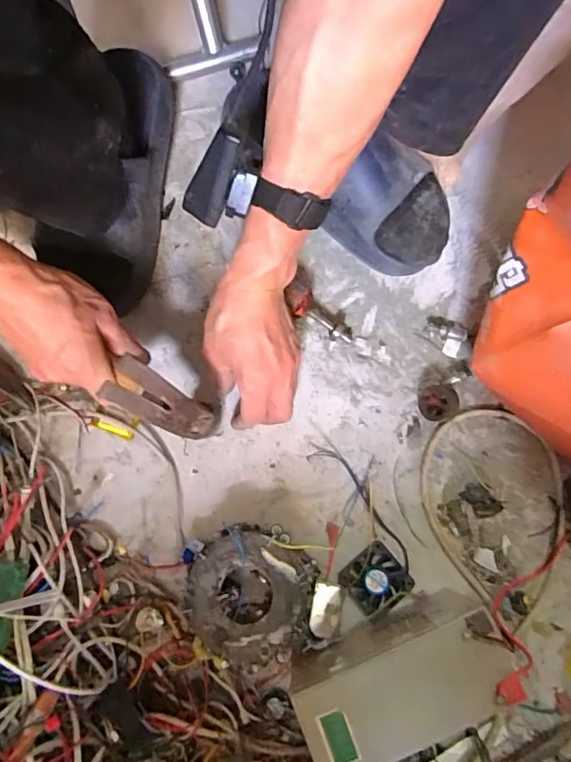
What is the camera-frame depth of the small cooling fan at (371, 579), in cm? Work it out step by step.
Edge pixels: (355, 557), (394, 605)
Real span across the line of sight: about 5.4 cm
Span in pixels = sqrt((394 - 355)^2 + (605 - 557)^2) = 62 px
Focal length: about 510 px
Depth = focal length * real span / span in pixels = 510 * 5.4 / 62 = 44.4 cm
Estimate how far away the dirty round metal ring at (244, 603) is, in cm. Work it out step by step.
Edge pixels: (248, 524), (248, 665)
Real span across the line of sight: about 11.6 cm
Span in pixels = 665 - 524 = 141 px
Depth = focal length * real span / span in pixels = 510 * 11.6 / 141 = 42.0 cm
